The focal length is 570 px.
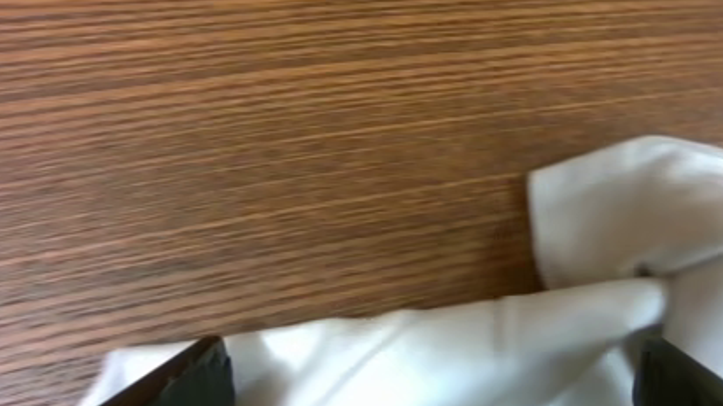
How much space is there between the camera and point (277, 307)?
0.118 meters

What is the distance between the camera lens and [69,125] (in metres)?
0.124

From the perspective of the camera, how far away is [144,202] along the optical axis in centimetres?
12.1

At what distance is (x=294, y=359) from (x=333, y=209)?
0.103 ft

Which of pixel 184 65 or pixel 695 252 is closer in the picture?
pixel 695 252

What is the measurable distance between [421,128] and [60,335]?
0.082 m

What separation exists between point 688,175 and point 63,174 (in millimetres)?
130

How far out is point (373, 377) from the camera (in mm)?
107

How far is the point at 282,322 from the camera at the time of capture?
11.7 cm

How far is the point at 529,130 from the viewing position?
132 millimetres

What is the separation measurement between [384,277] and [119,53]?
2.96 inches

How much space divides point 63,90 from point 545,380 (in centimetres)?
11.4

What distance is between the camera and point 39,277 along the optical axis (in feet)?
0.382

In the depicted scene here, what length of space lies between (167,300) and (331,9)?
0.074m

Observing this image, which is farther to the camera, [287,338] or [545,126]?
[545,126]

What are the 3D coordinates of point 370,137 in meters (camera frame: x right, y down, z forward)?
(0.002, -0.015, 0.129)

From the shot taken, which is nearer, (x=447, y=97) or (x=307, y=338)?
(x=307, y=338)

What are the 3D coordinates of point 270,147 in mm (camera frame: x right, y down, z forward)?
(-19, -12, 126)

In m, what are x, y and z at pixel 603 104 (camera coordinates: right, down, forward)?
(0.061, -0.025, 0.135)

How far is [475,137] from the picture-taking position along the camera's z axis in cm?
13.0

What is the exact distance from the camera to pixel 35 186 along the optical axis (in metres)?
0.121
